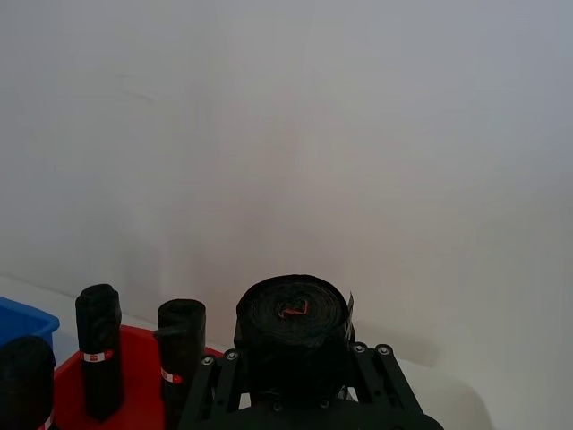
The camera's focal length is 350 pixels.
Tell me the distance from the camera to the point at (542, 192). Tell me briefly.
Roughly 0.372 metres from the viewpoint.
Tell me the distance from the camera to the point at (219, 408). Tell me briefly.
Roughly 0.117 metres from the viewpoint.
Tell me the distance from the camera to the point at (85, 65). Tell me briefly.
Roughly 0.471 metres from the viewpoint.
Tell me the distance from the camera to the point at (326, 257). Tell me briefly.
Roughly 0.462 metres from the viewpoint.
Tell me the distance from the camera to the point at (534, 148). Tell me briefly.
Roughly 0.362 metres from the viewpoint.
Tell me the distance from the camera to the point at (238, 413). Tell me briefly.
Roughly 0.109 metres from the viewpoint.
